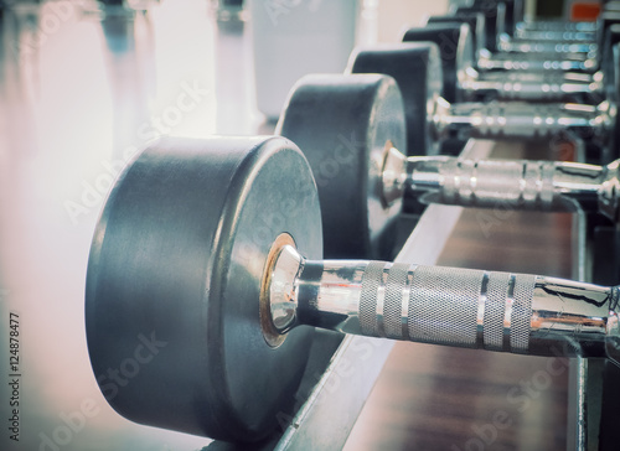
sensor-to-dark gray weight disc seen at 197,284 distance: 20 in.
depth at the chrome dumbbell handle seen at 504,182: 29 in.
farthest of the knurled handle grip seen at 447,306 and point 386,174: Point 386,174.
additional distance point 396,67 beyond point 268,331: 12 in.
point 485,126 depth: 36 in.
